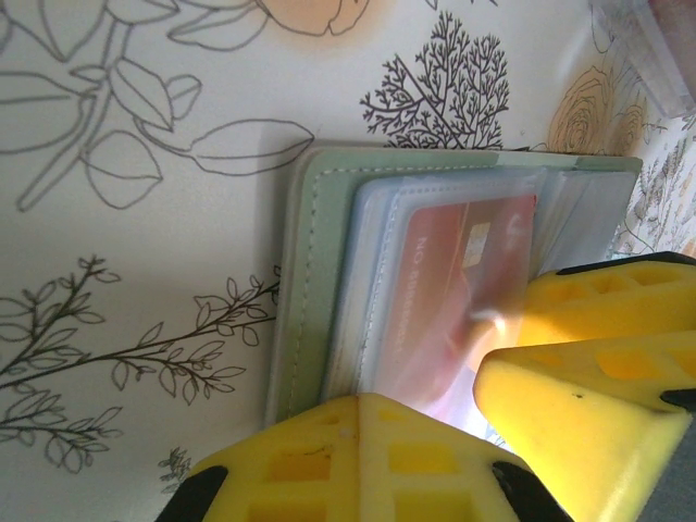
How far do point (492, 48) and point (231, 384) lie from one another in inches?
3.45

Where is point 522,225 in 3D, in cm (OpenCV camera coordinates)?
(4.6, -1.0, 11.3)

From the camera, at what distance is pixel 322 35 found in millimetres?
65

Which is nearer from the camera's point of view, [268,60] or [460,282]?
[268,60]

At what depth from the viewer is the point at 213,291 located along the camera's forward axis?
2.73 inches

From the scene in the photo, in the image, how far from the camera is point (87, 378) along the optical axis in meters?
0.061

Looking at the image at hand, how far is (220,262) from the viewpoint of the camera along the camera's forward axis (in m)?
0.068

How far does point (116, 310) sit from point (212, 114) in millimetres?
31

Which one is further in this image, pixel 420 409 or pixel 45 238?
pixel 420 409

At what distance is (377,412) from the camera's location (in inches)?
3.20

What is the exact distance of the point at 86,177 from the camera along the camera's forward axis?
0.052 metres

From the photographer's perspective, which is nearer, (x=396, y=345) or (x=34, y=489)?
(x=34, y=489)

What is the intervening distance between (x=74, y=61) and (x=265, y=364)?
0.189 ft

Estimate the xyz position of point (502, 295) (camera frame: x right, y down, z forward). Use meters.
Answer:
(0.043, 0.009, 0.119)

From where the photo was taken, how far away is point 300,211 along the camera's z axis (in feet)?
0.227

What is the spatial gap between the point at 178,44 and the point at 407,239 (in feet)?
0.165

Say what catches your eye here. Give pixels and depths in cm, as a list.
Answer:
- green cover [311, 283]: 7.6 cm

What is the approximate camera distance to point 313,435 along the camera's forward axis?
0.073 m
